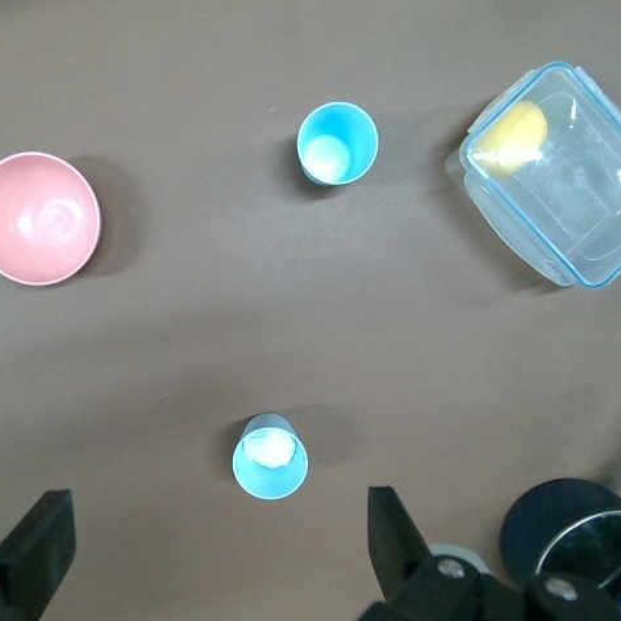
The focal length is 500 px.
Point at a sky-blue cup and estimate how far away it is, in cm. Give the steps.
Location: (337, 136)
Edge pixels: (338, 102), (338, 184)
Size in the image = 184 - 102 = 82 px
Physical size ~ 8.5 cm
Distance from the camera = focal length * physical size / size in the image = 500 * 8.5 / 82 = 51.8 cm
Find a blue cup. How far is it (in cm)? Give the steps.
Location: (271, 465)
Edge pixels: (253, 495), (289, 424)
Size in the image = sqrt((289 - 253)**2 + (495 - 424)**2) = 80 px
Physical size ~ 8.3 cm
Distance from the camera = focal length * physical size / size in the image = 500 * 8.3 / 80 = 51.9 cm
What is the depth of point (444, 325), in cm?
57.2
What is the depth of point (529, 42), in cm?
53.7
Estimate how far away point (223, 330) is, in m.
0.577
